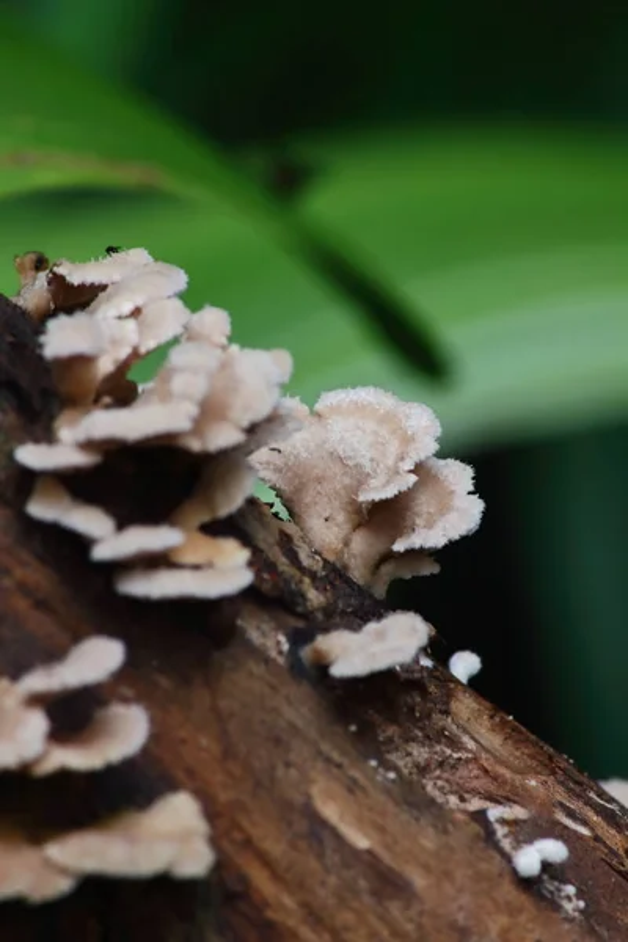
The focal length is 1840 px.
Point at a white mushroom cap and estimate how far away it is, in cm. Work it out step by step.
Location: (140, 843)
Opposite edges: (46, 856), (208, 834)
Size in pixels = √((208 - 46)² + (856 - 834)²) = 163 px
True size ≈ 1.7 cm
Depth = focal length × true size / size in pixels = 1840 × 1.7 / 163 = 19.2 cm
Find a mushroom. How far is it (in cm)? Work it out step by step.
Location: (371, 485)
Opposite edges: (297, 432), (449, 540)
Size in pixels = √((449 - 297)² + (540 - 432)²) = 186 px
True size ≈ 2.5 cm
Depth = focal length × true size / size in pixels = 1840 × 2.5 / 186 = 24.7 cm
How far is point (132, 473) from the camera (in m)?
0.214
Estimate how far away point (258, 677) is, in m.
0.217
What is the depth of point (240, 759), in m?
0.212
